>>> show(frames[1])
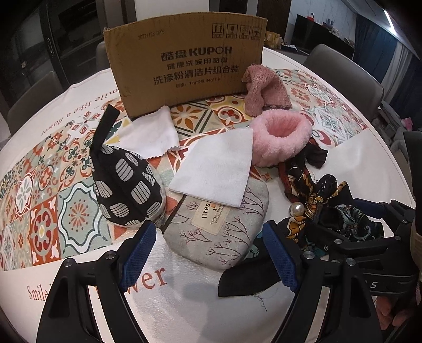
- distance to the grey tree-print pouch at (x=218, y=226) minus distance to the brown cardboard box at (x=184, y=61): -39 millimetres.
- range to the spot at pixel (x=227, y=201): 144 millimetres.
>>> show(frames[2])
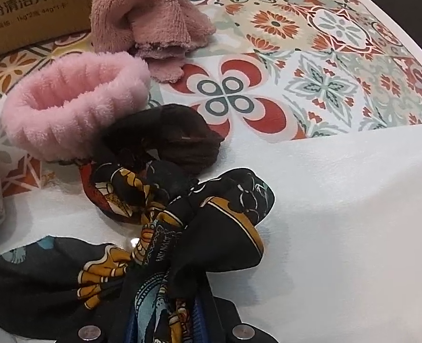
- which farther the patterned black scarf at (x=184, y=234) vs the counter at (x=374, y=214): The counter.
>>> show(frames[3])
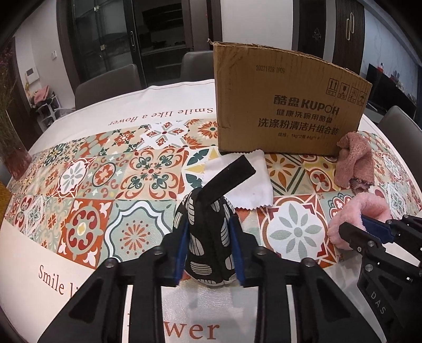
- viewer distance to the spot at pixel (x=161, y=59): 2444 millimetres.
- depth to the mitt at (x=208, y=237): 98 millimetres.
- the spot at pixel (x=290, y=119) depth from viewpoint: 181 millimetres.
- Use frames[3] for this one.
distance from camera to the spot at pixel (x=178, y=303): 116 millimetres.
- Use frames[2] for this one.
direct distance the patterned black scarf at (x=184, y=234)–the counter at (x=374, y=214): 139 millimetres.
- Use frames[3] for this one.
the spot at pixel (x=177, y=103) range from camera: 383 millimetres.
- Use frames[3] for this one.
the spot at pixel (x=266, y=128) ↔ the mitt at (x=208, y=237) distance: 161 millimetres.
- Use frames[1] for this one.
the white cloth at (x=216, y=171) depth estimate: 161 millimetres.
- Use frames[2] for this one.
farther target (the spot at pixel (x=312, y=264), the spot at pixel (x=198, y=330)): The spot at pixel (x=312, y=264).
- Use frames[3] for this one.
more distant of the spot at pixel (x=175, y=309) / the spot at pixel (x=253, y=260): The spot at pixel (x=175, y=309).
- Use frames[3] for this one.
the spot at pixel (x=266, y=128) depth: 197 millimetres.
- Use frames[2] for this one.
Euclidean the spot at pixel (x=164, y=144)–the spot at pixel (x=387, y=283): 166 millimetres.
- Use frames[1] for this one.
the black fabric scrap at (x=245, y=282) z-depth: 120 millimetres.
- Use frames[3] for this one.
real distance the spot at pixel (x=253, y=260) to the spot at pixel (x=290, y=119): 181 millimetres.
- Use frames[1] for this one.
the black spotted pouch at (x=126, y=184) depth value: 117 millimetres.
